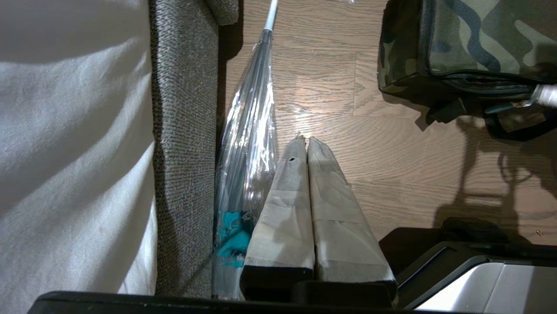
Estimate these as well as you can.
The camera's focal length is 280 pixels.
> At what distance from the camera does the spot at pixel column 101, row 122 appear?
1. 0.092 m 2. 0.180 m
2
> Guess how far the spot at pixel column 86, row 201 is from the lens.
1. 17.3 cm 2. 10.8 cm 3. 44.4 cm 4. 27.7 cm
1
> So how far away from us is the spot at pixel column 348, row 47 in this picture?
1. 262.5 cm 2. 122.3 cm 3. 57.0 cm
3
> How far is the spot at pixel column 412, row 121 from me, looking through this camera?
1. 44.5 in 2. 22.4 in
2
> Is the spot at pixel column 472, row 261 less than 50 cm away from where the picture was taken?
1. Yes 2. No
1
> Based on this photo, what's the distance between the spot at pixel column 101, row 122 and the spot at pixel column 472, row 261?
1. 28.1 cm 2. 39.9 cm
2
